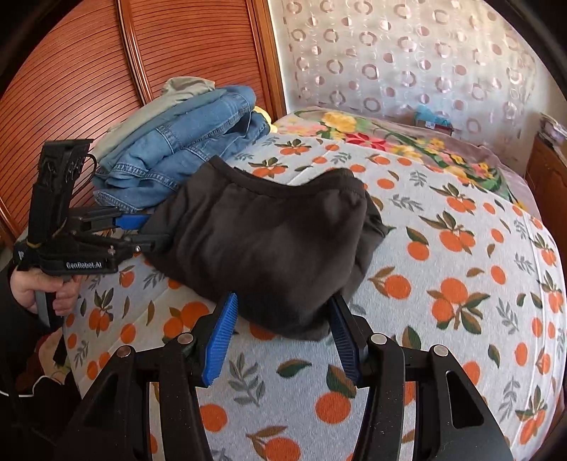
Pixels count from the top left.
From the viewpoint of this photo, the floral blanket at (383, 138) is 87.1 cm away.
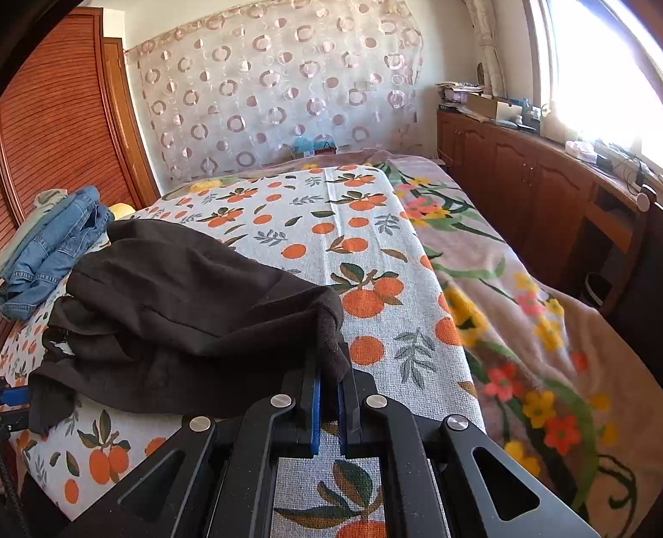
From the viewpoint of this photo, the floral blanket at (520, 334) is 41.6 cm away.
